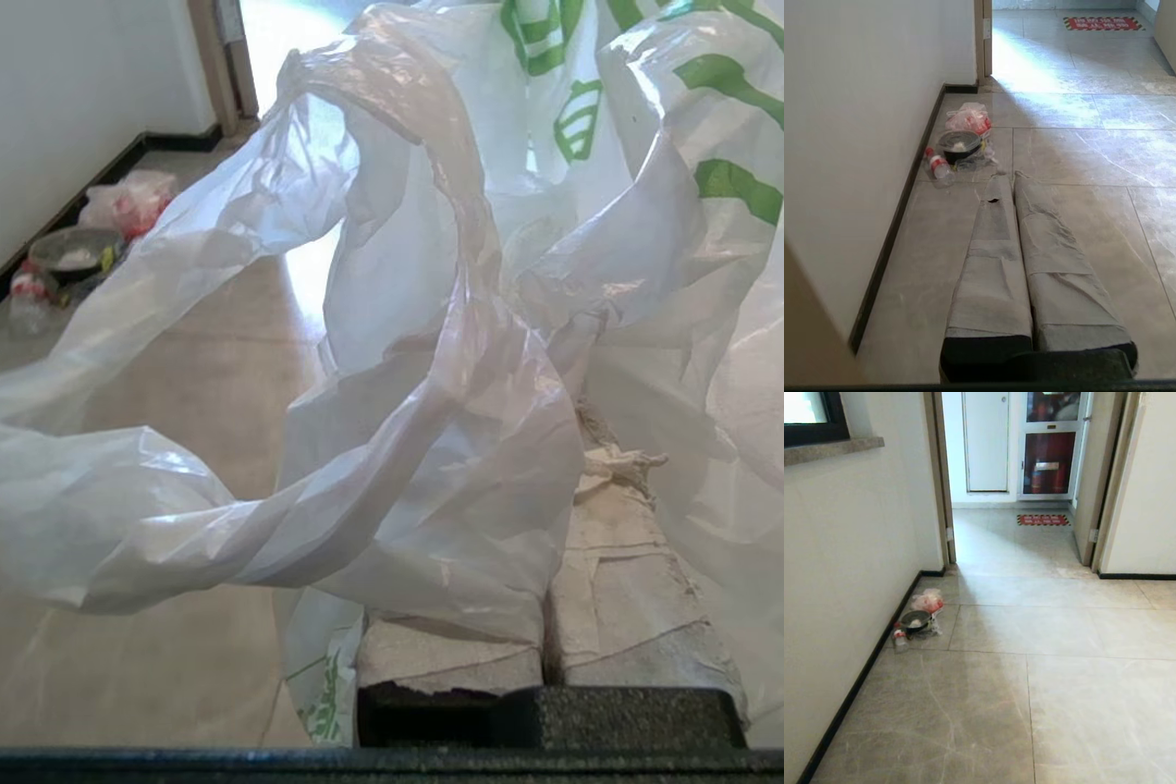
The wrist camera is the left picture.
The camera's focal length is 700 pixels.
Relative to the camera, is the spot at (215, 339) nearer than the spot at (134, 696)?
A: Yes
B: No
B
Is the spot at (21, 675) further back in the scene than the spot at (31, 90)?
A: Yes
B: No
B
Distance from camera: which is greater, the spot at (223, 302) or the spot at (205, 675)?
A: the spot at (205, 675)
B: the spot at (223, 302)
B
